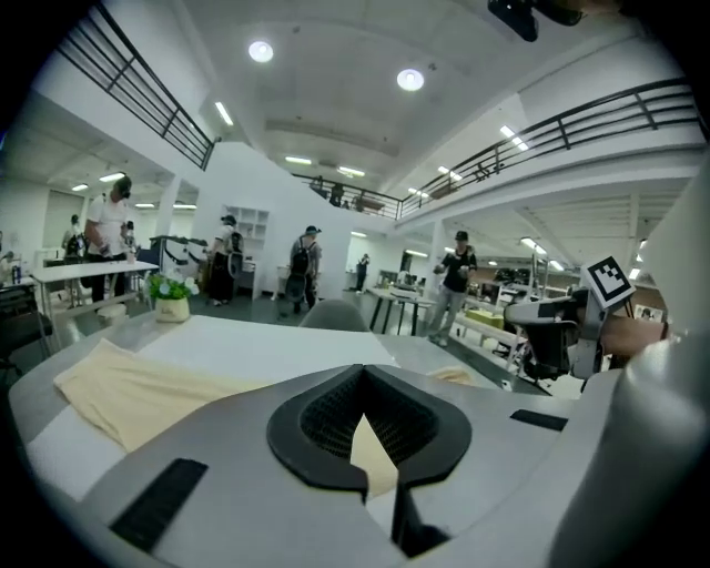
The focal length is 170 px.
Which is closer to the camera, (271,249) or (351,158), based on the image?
(271,249)

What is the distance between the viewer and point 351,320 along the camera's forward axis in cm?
92.7

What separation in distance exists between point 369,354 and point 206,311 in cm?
285.3

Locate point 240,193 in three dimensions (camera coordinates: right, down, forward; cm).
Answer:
(-271.4, -201.4, 306.8)

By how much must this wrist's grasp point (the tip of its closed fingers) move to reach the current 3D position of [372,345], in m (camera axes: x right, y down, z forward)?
(0.035, 0.175, 0.474)

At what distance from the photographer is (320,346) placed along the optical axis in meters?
0.518

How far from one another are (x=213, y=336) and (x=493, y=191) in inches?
137.29

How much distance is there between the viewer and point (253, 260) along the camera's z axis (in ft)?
10.979

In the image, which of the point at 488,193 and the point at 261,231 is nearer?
the point at 488,193

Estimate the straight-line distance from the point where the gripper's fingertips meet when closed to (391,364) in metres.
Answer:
0.423

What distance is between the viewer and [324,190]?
5322 millimetres

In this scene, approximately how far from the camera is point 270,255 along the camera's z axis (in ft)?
11.331

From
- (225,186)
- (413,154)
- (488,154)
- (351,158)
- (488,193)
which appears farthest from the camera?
(351,158)

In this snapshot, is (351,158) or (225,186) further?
(351,158)

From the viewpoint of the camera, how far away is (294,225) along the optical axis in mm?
3548

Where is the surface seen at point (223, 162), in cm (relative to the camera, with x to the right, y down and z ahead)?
(-327.5, -288.1, 284.3)

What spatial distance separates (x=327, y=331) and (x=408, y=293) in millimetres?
1381

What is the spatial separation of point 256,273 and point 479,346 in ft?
15.215

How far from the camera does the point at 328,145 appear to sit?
591.7 centimetres

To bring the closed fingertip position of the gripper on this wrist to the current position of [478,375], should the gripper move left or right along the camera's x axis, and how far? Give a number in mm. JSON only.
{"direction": "right", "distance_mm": 381}

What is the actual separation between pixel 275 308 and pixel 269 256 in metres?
1.293

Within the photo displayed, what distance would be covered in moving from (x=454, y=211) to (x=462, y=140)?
3183 millimetres

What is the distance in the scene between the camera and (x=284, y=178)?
3335mm

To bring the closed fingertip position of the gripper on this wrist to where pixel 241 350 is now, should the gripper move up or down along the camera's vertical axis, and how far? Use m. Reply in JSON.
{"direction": "down", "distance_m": 0.136}

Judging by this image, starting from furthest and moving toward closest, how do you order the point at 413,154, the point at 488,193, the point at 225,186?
the point at 413,154 > the point at 225,186 > the point at 488,193

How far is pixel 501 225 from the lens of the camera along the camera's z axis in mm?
2770

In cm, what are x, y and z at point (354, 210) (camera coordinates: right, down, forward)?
(-20.6, -260.2, 576.5)
